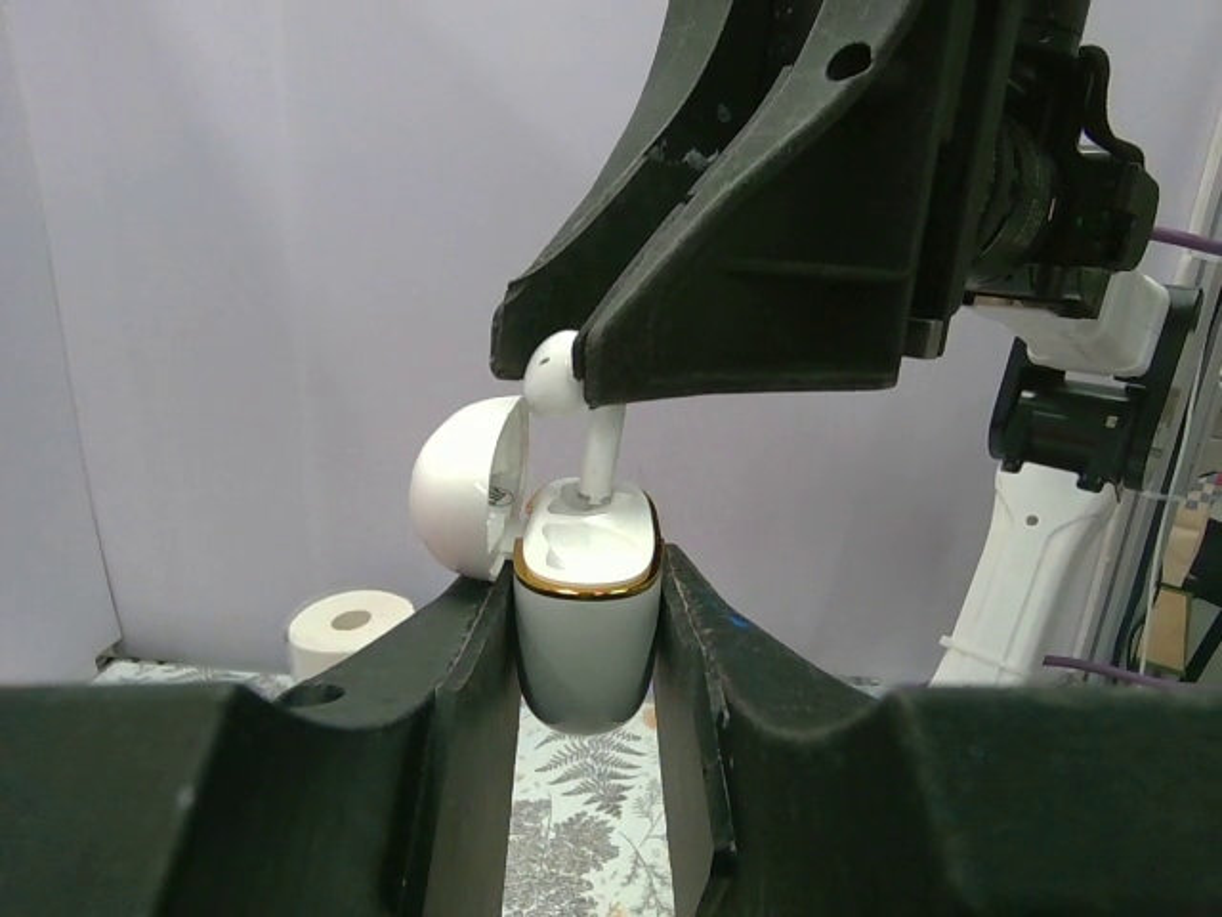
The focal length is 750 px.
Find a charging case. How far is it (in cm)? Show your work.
Pixel: (587, 562)
Edges: (464, 409), (646, 690)
Apparent span = √((646 − 464)² + (690 − 409)²) = 335 px
Actual span ≈ 5.0 cm
Depth = focal length × actual span / apparent span = 750 × 5.0 / 335 = 11.2 cm
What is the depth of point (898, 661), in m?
0.777
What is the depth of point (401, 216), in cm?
67.0
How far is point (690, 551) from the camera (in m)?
0.753
